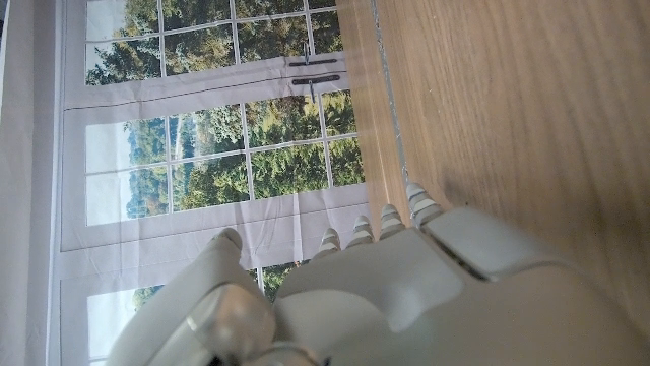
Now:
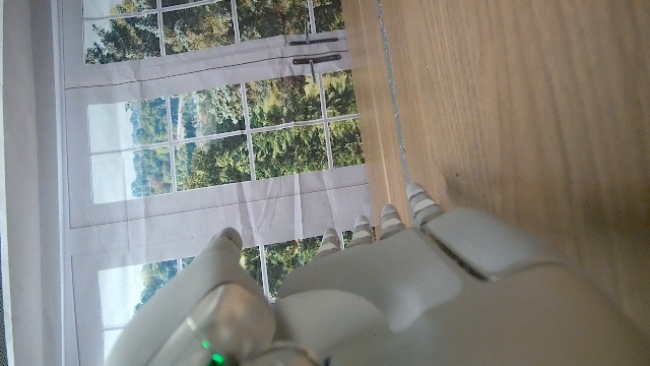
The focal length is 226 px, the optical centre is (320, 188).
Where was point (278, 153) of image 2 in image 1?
[277, 172]
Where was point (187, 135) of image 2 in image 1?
[185, 155]
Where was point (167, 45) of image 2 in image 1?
[167, 66]
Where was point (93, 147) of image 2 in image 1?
[90, 168]
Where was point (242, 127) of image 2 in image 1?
[241, 146]
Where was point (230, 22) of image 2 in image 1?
[230, 45]
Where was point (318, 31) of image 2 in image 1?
[317, 52]
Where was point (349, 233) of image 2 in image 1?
hidden
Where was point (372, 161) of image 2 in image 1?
[372, 179]
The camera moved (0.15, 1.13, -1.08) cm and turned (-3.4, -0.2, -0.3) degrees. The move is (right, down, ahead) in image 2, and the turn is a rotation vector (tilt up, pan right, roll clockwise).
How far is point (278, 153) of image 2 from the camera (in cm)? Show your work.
In image 1: (277, 172)
Lens distortion: small
With the camera's turn undone = (277, 172) rotated by (3.4, 0.2, 0.3) degrees = (278, 158)
Shift in y = 158 − 153 = 5 px, too small to triangulate
Depth by eye ≈ 57.2 cm
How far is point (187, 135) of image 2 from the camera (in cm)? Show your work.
In image 1: (185, 155)
Lens distortion: small
With the camera's turn undone = (185, 155) rotated by (3.4, 0.2, 0.3) degrees = (185, 141)
Shift in y = 141 − 135 = 6 px, too small to triangulate
Depth by eye ≈ 57.3 cm
